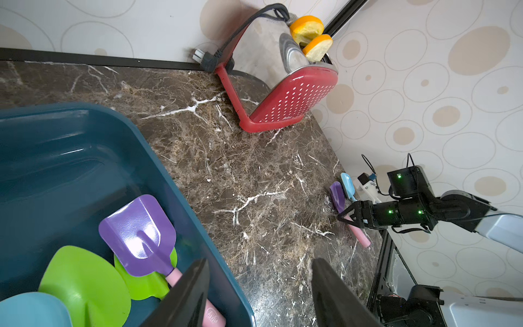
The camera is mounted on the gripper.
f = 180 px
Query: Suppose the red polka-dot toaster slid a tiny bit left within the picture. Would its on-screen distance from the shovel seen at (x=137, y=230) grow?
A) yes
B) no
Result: B
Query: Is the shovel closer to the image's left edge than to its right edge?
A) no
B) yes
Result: B
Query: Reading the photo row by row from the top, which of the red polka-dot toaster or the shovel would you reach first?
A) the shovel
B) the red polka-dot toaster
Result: B
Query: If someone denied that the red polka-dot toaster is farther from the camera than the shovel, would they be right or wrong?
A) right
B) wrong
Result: B
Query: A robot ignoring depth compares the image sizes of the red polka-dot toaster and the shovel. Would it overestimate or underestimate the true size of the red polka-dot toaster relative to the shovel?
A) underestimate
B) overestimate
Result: A
